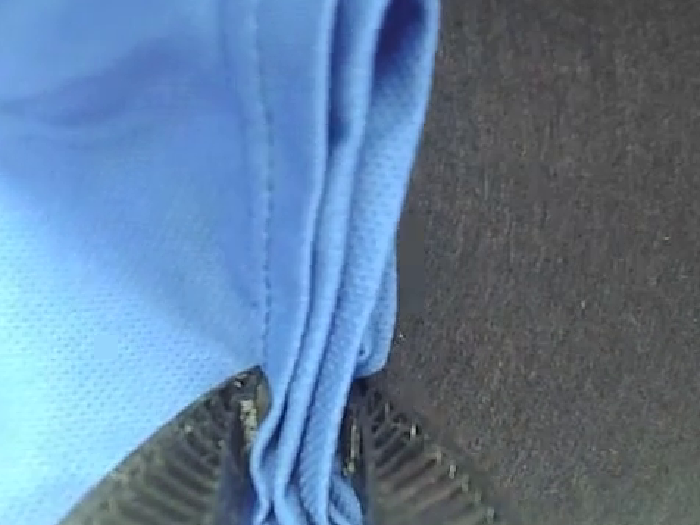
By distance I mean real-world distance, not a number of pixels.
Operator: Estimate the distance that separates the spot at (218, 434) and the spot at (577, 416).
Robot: 4.1 inches
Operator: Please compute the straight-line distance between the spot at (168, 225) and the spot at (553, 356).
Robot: 4.0 inches
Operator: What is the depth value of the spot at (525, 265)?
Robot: 6.9 inches
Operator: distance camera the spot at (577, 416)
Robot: 6.9 inches
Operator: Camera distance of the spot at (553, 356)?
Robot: 6.9 inches
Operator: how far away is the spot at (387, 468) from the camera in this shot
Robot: 4.0 inches
